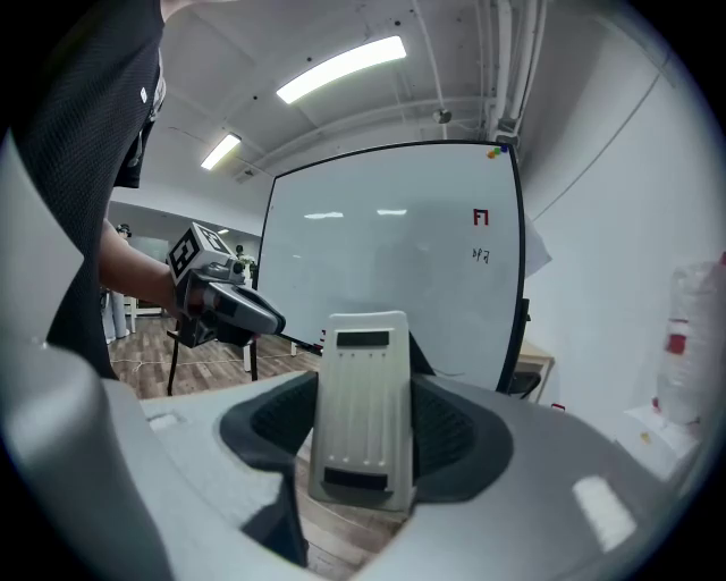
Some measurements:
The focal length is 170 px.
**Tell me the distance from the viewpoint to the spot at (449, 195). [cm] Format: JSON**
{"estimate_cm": 52.4}

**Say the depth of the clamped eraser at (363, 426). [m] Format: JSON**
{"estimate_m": 0.074}

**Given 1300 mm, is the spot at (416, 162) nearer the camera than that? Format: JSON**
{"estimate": true}

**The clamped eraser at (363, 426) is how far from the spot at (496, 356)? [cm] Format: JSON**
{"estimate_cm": 60.8}

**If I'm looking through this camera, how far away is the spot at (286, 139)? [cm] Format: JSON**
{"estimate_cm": 211.9}

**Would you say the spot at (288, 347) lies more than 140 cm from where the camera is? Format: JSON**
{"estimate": true}

